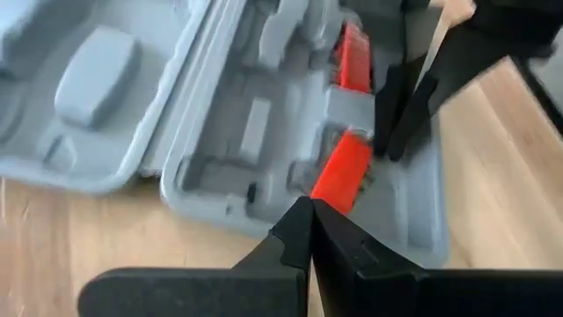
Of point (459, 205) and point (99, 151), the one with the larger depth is point (459, 205).
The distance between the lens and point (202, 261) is 0.11 m.
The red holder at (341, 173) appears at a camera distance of 0.13 m.
